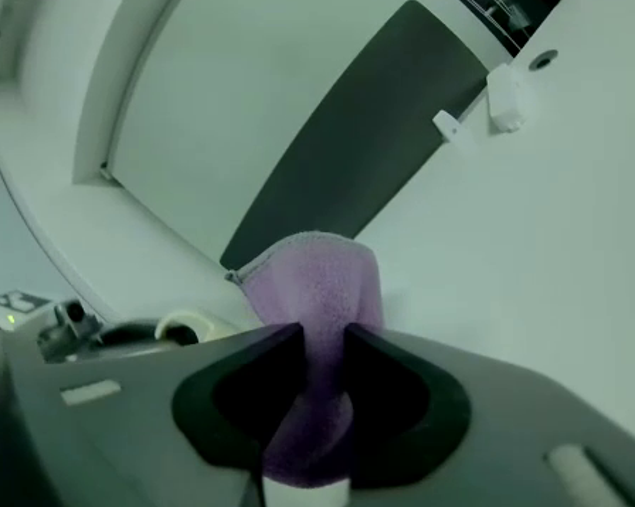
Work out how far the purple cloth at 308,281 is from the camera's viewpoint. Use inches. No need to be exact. The camera is 4 inches from the purple cloth at 308,281.
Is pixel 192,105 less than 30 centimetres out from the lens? Nope.
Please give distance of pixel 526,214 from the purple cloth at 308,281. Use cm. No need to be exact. That's roughly 22 centimetres.
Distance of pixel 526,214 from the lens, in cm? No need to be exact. Somewhere near 15 centimetres.
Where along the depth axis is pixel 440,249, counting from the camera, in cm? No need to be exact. Its depth is about 25 centimetres.
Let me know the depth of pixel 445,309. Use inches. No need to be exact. Depth: 8 inches.
